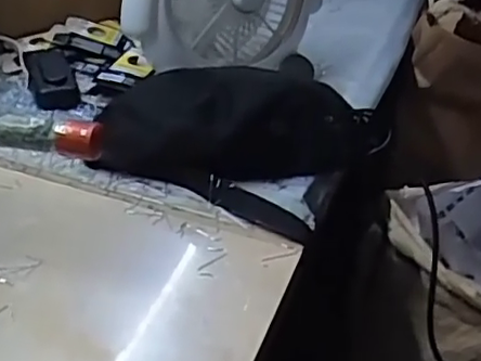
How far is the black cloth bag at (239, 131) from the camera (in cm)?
63.8
